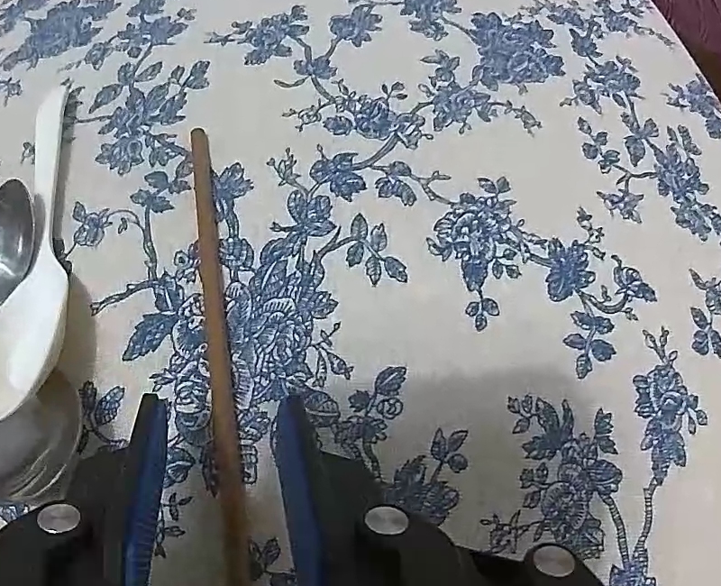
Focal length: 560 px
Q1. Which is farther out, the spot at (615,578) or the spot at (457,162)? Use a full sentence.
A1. Looking at the spot at (615,578) and the spot at (457,162), the one further back is the spot at (457,162).

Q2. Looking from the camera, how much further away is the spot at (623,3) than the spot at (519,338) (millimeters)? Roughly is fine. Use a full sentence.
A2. Along the optical axis, the spot at (623,3) is offset behind the spot at (519,338) by 130 millimeters.

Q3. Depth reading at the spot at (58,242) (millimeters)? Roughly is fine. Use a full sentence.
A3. Along the camera's viewing axis, the spot at (58,242) is 168 millimeters out.

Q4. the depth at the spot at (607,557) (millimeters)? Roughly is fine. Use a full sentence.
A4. The spot at (607,557) has a depth from the camera of 134 millimeters.

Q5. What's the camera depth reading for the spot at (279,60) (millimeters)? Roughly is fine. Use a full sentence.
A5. The image puts the spot at (279,60) at a depth of 226 millimeters.

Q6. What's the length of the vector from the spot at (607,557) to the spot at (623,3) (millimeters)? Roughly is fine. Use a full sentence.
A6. A string stretched from the spot at (607,557) to the spot at (623,3) would measure 318 millimeters.

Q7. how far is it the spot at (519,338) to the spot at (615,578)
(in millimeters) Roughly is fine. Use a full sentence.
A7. The vector from the spot at (519,338) to the spot at (615,578) has a length of 78 millimeters.

